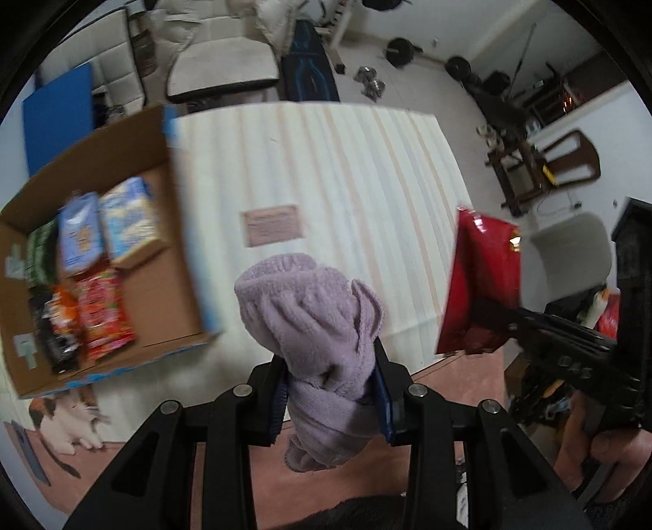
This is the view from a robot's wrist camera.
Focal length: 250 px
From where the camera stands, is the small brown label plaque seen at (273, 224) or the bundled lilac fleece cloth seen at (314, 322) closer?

bundled lilac fleece cloth

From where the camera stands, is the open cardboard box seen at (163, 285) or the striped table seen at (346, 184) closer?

open cardboard box

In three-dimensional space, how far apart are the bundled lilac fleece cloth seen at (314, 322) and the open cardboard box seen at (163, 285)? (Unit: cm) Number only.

23.6

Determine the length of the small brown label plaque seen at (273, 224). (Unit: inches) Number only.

2.7

